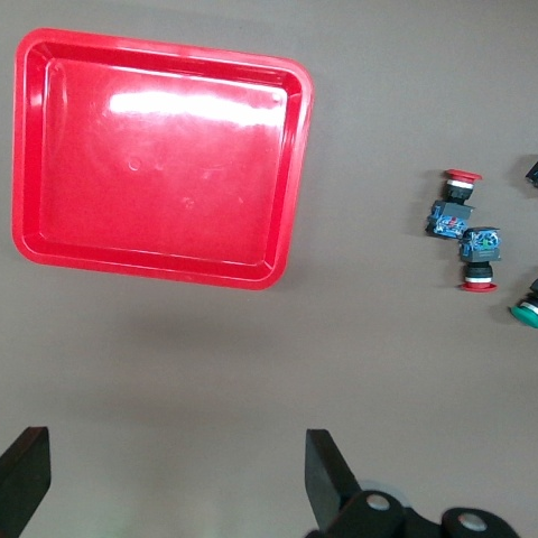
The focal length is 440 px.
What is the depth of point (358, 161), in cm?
52.3
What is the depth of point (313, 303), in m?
0.565
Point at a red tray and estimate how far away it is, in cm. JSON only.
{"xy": [159, 150], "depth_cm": 52.3}
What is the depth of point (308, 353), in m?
0.582
